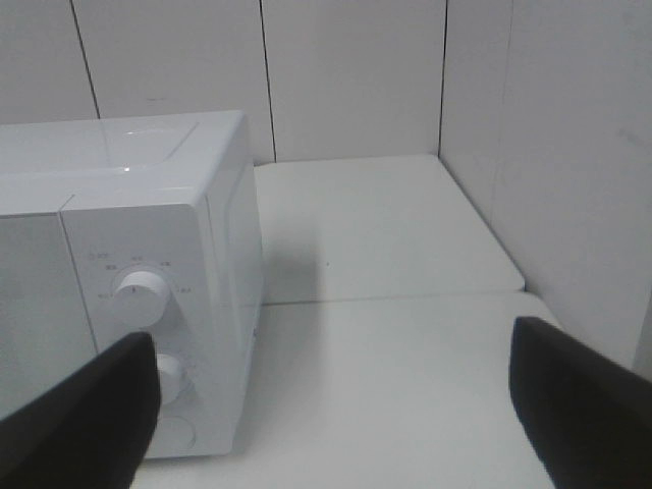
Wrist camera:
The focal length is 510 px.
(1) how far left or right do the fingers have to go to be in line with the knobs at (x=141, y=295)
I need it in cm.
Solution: 10.0 centimetres left
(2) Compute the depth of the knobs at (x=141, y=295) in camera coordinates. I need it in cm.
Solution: approximately 28.6 centimetres
